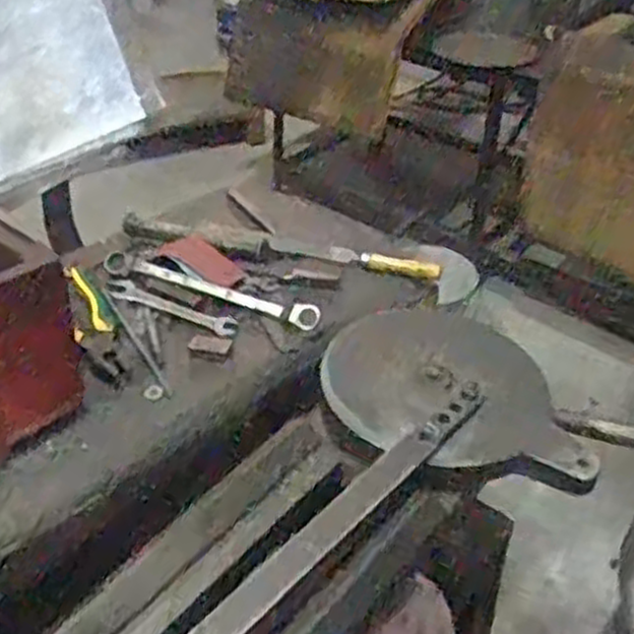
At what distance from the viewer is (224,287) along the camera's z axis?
2.833ft

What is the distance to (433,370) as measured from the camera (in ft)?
2.387

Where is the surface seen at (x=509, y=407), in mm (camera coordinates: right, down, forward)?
(158, 74, 693)

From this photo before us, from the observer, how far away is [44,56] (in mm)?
919

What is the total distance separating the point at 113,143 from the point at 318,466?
1.633ft

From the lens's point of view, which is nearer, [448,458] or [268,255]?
[448,458]

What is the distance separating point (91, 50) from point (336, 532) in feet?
2.104

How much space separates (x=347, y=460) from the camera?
26.51 inches

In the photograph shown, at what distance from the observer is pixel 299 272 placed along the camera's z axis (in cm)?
88.4

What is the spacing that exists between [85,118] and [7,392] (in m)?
0.375

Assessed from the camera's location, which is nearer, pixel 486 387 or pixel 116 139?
pixel 486 387

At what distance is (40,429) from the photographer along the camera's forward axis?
713mm

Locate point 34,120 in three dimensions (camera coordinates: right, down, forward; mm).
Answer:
(-324, -225, 905)

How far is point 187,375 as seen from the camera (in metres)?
0.771

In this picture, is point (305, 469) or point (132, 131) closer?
point (305, 469)

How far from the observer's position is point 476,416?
2.222 feet

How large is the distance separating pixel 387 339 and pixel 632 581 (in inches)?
12.16

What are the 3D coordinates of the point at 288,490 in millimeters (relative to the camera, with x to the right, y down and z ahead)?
(-24, 137, 656)

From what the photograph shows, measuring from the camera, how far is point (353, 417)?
0.703 m

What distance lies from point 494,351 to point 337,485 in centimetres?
19.6

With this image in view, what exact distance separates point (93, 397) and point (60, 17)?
0.475 metres

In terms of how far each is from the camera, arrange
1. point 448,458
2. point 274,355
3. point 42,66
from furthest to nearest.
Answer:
point 42,66 > point 274,355 > point 448,458

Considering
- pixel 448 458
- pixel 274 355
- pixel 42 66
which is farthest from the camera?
pixel 42 66
